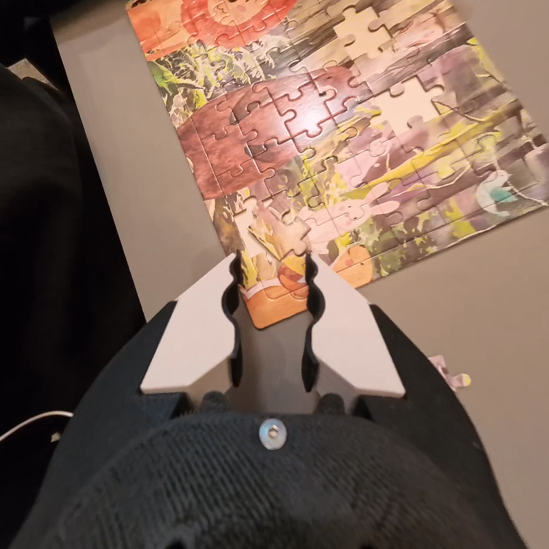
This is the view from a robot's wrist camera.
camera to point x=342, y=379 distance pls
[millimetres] 65 millimetres
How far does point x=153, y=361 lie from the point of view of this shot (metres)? 0.07 metres
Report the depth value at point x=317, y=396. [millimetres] 150 millimetres
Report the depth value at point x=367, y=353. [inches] 3 inches
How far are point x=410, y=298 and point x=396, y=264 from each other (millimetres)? 23 millimetres
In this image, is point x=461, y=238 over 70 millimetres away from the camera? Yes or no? yes
